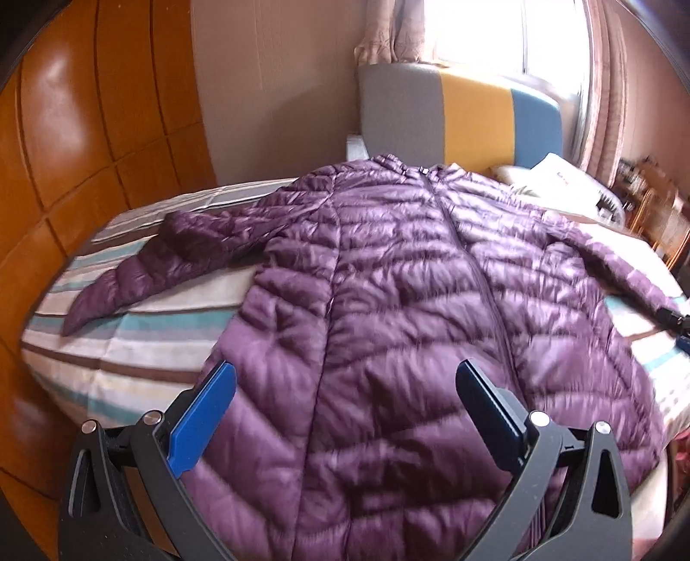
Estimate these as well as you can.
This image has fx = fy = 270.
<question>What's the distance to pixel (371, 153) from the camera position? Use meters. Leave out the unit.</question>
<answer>1.086</answer>
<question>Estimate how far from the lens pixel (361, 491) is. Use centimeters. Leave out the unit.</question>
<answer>12.5</answer>
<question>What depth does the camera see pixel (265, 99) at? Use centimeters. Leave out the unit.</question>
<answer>120.8</answer>
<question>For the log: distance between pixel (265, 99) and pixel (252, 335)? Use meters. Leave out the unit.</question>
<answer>1.557</answer>
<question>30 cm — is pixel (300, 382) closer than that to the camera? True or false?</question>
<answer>true</answer>
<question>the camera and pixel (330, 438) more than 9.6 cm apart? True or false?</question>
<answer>true</answer>
